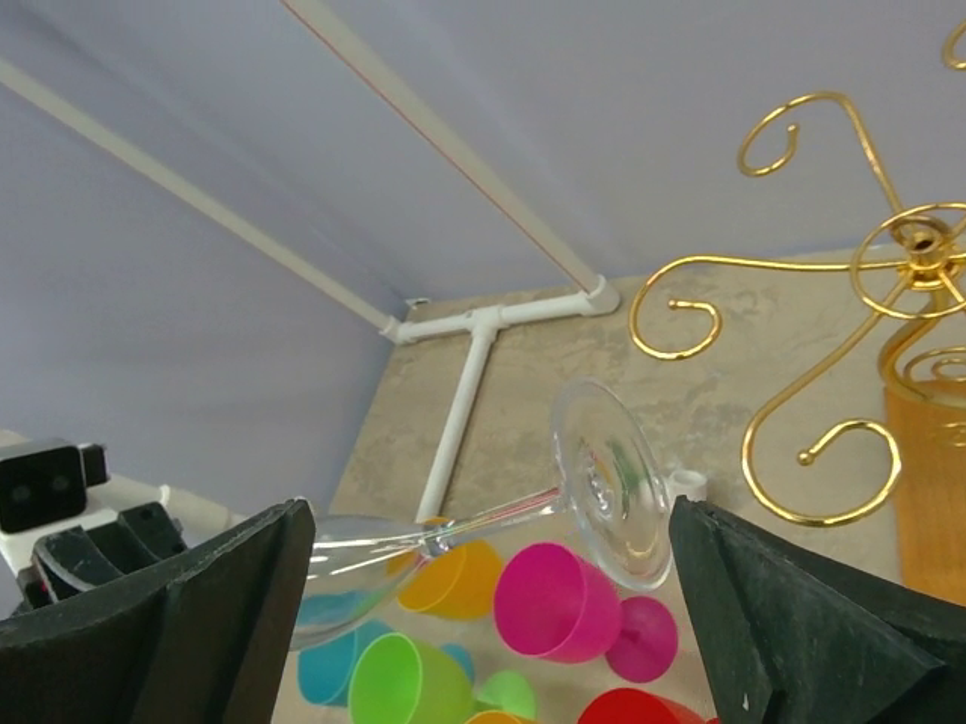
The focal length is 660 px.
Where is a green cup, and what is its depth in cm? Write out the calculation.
Pixel: (411, 687)
Opposite edges: (352, 677), (467, 677)
Size in the image = 467 - 352 = 115 px
Physical size ≈ 9.8 cm
Distance = focal length × physical size / size in the image = 660 × 9.8 / 115 = 56.2 cm
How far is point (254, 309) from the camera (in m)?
0.925
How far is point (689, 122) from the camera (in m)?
0.588
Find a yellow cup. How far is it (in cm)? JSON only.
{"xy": [450, 589], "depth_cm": 55.0}
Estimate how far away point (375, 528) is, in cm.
26.8
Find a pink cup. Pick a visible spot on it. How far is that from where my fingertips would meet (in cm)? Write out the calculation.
Where the fingertips would meet: at (492, 487), depth ≈ 14.8 cm
Pink cup: at (557, 610), depth ≈ 54.6 cm
Forward = object depth - fingertip depth = 54.6 - 14.8 = 39.8 cm
Right of the fingertips ≈ 4.9 cm
Down from the fingertips ≈ 17.3 cm
Distance = √(forward² + right² + down²) = √(39.8² + 4.9² + 17.3²) = 43.7 cm
